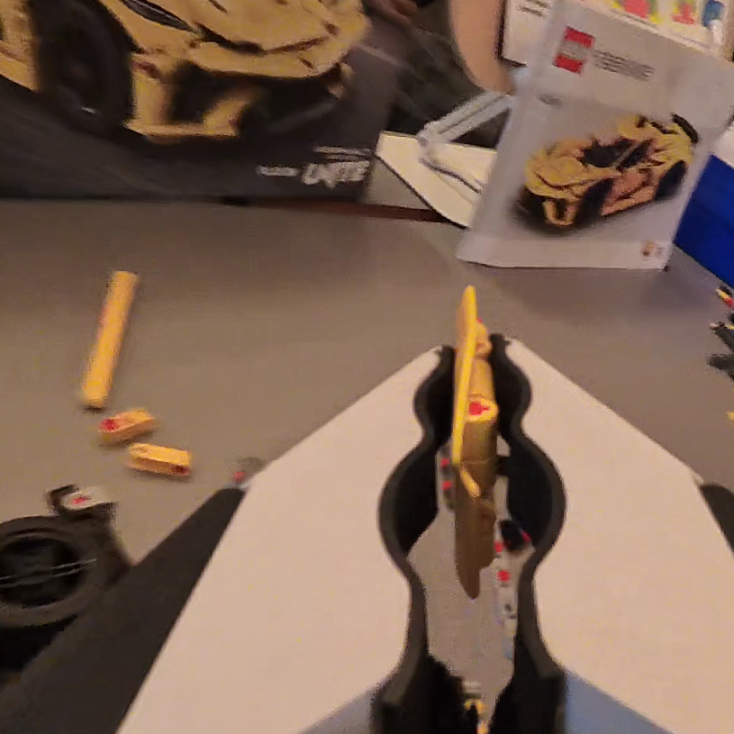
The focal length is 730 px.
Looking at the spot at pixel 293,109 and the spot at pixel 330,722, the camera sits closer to the spot at pixel 330,722.
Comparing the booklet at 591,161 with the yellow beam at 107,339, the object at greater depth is the booklet.
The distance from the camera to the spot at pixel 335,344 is 43 centimeters.
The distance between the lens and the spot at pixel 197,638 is 8 centimeters.
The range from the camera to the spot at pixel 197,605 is 8 centimeters.
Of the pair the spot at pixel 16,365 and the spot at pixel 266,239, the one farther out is the spot at pixel 266,239.
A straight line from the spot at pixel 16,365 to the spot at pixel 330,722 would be 31 centimeters long.
